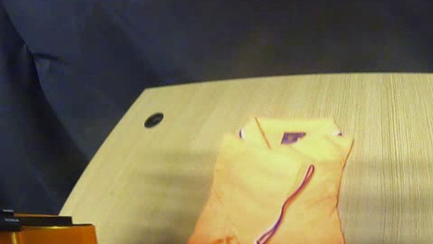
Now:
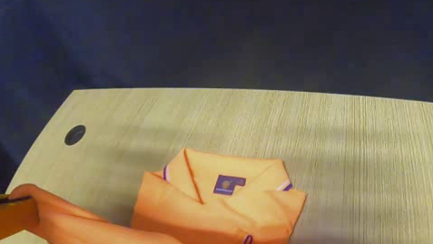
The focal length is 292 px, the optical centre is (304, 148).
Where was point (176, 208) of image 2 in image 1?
[251, 156]
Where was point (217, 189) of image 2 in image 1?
[283, 141]
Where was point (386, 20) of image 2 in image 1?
[398, 10]
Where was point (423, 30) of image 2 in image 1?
[426, 15]
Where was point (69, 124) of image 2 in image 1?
[147, 112]
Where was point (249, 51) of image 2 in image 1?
[300, 44]
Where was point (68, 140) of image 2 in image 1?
[147, 124]
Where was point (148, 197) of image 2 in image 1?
[228, 151]
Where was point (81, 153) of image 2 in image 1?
[160, 134]
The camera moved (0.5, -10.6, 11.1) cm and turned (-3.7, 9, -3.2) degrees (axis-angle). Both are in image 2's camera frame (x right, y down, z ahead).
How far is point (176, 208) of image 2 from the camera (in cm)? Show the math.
In image 1: (251, 156)
Lens distortion: too large to triangulate
Depth by eye ~ 34.4 cm
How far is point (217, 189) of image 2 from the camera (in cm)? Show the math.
In image 1: (283, 141)
Lens distortion: too large to triangulate
Depth by eye ~ 36.8 cm
